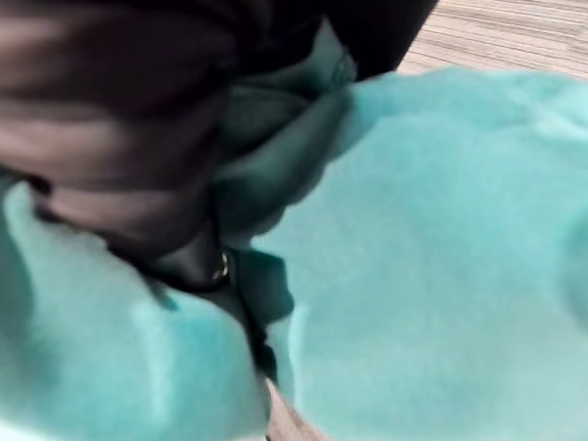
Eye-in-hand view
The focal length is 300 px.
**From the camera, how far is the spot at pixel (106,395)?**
2.9 in.

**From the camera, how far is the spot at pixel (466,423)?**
3.7 in.

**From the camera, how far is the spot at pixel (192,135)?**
2.9 in.

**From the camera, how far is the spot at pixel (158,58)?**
2.4 in.

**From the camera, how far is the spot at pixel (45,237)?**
2.9 in.

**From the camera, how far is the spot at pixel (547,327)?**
3.6 in.

